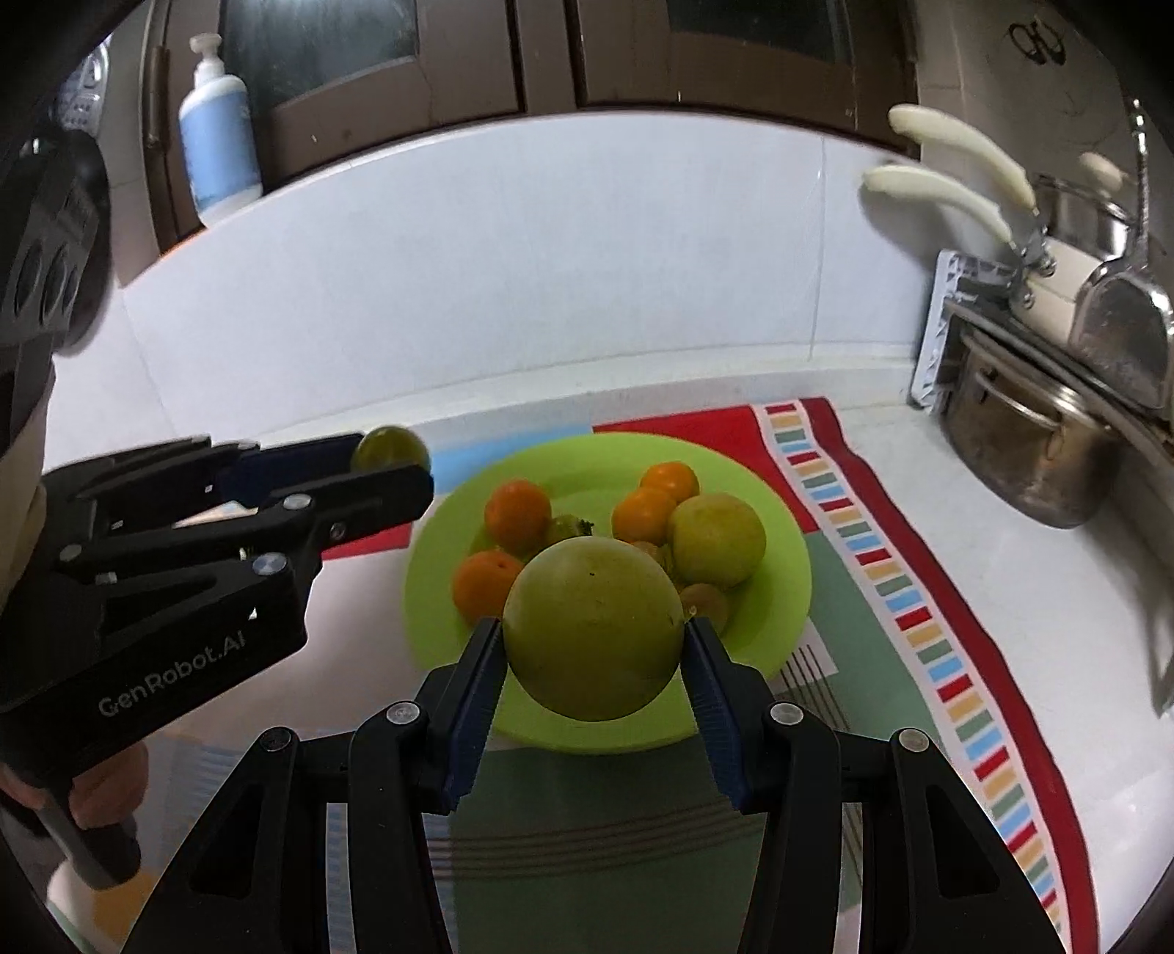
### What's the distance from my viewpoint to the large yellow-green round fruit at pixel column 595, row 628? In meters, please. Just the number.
0.094

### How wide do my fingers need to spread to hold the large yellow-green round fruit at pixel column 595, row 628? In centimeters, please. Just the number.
4.3

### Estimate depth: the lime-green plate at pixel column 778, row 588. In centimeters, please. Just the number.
21.1

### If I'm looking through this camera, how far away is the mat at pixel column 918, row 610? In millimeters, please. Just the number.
204

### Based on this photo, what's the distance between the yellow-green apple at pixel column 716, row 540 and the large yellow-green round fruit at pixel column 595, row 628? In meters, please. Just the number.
0.128

